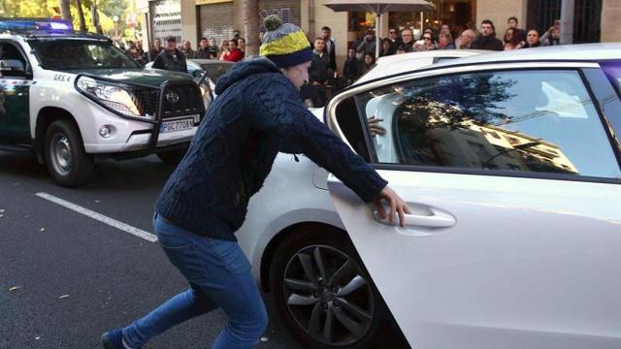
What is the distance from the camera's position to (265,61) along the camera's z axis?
2.18 metres

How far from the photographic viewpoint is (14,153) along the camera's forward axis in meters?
9.52

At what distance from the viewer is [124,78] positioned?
716cm

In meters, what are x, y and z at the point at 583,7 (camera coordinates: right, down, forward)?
(5.21, -3.19, 12.36)

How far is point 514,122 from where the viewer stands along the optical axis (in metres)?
2.59

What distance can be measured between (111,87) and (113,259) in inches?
107

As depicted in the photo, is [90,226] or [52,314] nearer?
[52,314]

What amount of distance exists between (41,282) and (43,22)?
646 centimetres

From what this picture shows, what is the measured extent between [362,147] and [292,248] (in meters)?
0.65

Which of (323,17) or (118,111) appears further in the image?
(323,17)

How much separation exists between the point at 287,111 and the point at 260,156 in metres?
0.28

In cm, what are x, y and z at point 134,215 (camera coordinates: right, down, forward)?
(-163, 38, 600)

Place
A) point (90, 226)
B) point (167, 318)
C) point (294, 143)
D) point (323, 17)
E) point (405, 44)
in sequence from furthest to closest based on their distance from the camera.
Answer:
1. point (323, 17)
2. point (405, 44)
3. point (90, 226)
4. point (167, 318)
5. point (294, 143)

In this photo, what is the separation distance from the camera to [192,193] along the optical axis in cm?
224

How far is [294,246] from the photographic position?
3186 mm

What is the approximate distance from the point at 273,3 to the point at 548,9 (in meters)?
9.18

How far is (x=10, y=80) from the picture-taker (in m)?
7.62

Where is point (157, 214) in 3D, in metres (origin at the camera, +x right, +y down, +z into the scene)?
(-0.57, 0.15, 2.43)

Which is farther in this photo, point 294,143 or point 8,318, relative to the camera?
point 8,318

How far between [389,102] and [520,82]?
1.93 ft

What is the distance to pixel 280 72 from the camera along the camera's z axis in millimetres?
2217

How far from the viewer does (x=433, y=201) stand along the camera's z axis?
2.52 m

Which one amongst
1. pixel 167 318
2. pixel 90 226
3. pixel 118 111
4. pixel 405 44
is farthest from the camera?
pixel 405 44
